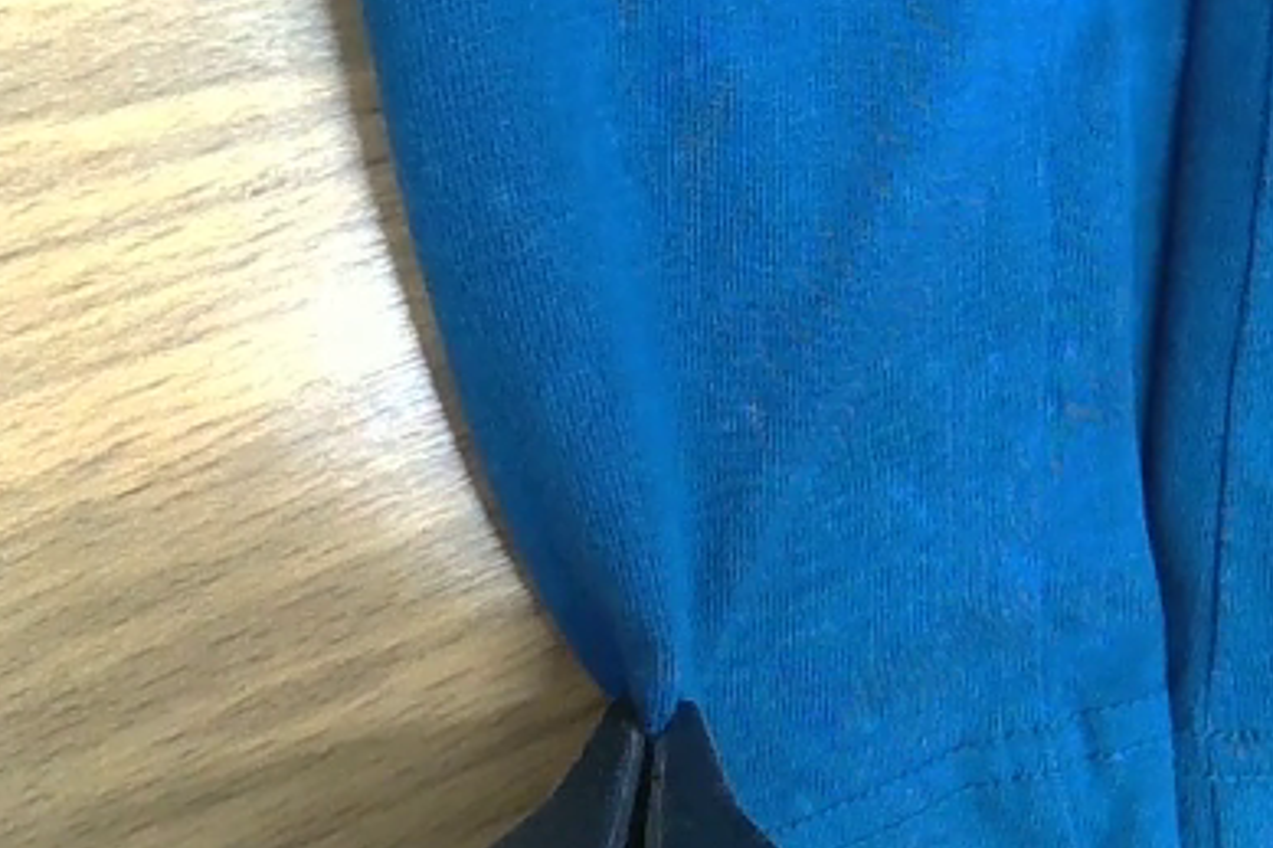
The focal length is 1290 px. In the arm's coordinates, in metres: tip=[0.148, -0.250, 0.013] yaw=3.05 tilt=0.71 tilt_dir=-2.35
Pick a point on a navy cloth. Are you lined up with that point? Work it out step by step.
Navy cloth: pixel (1048, 243)
Going straight down, the gripper lands at: (640, 721)
Offset right in the picture ≈ 0.055 m
Offset up in the picture ≈ 0.052 m
Picture right, in the arm's axes = (cos(yaw), sin(yaw)) = (cos(3.05), sin(3.05)) = (-0.996, 0.091)
Picture up, in the arm's axes = (-sin(yaw), cos(yaw)) = (-0.091, -0.996)
Move = offset right * picture right + offset up * picture up = 0.055 * (-0.996, 0.091) + 0.052 * (-0.091, -0.996) = (-0.060, -0.047) m
Goal = tip + move = (0.148, -0.250) + (-0.060, -0.047) = (0.088, -0.297) m
Distance to move = sqrt((-0.060)^2 + (-0.047)^2) = 0.076 m
Lined up (within 0.02 m)? 0.076 >= 0.02, so no
